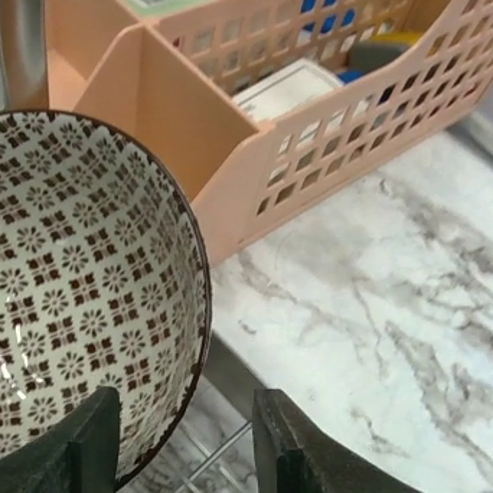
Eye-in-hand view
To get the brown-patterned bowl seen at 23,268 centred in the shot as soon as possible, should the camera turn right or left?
left
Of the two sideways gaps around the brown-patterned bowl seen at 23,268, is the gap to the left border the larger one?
no
